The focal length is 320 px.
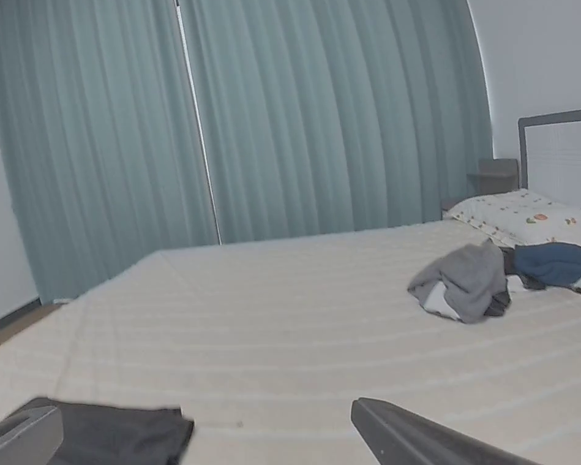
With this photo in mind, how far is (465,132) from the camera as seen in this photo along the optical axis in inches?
70.73

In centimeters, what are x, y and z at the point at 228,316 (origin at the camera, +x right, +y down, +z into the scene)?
(-14.9, 21.0, 76.8)

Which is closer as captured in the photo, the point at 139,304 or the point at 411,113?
the point at 139,304

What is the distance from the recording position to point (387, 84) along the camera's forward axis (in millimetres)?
1696

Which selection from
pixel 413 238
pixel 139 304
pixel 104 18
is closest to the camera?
pixel 139 304

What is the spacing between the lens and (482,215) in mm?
1315

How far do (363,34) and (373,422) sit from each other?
6.456ft

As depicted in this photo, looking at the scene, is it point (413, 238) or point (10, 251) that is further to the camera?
point (10, 251)

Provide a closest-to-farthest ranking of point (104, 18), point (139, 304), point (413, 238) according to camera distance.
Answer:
point (139, 304)
point (413, 238)
point (104, 18)

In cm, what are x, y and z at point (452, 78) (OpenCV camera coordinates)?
(95.7, -85.9, 171.2)

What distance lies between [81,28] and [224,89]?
1.119 meters

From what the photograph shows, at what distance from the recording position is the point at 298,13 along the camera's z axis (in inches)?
63.39

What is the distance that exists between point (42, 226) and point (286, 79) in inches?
77.40

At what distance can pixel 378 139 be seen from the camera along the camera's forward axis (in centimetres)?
175.5

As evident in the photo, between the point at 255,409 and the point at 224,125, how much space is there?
62.69 inches

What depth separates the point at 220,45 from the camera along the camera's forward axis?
163.9 cm

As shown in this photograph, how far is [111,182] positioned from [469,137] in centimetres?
220.5

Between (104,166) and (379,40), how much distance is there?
5.906 ft

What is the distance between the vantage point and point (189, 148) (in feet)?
5.759

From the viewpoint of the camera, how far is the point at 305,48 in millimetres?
1653

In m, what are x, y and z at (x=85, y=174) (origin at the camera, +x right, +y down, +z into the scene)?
(-1.320, -0.403, 1.775)

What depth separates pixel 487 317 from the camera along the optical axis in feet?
2.101

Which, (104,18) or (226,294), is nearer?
(226,294)
